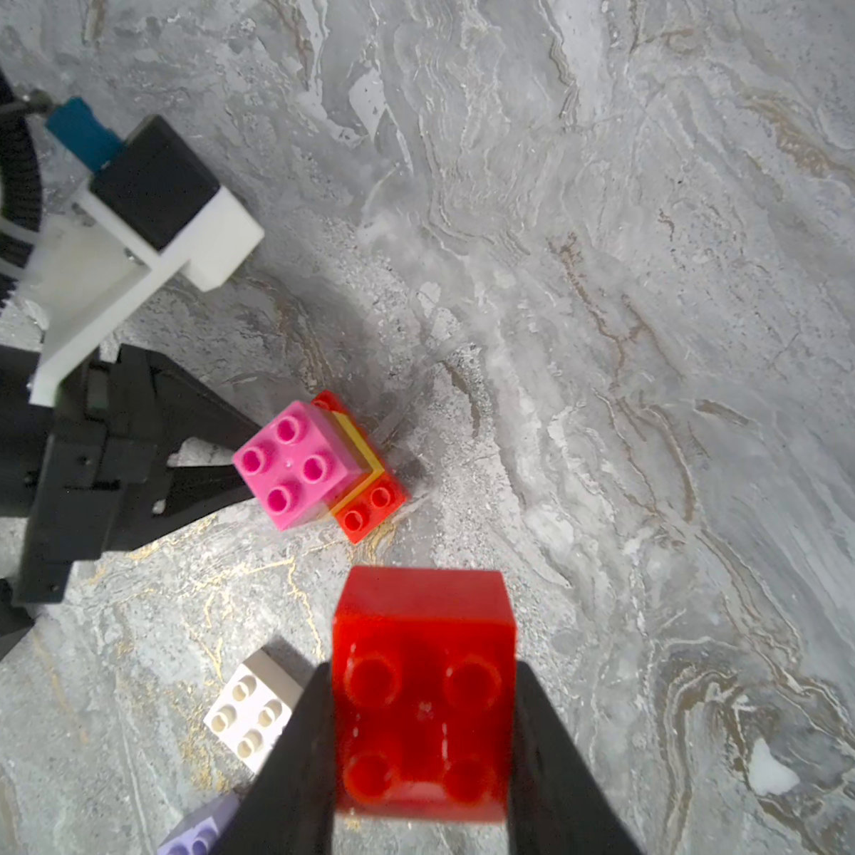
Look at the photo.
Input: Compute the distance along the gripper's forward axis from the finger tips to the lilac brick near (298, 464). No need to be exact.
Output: Roughly 9 cm ahead of the tips.
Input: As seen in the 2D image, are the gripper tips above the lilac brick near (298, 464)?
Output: No.
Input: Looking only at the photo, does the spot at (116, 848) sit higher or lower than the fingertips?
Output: In the photo, the spot at (116, 848) appears lower than the fingertips.
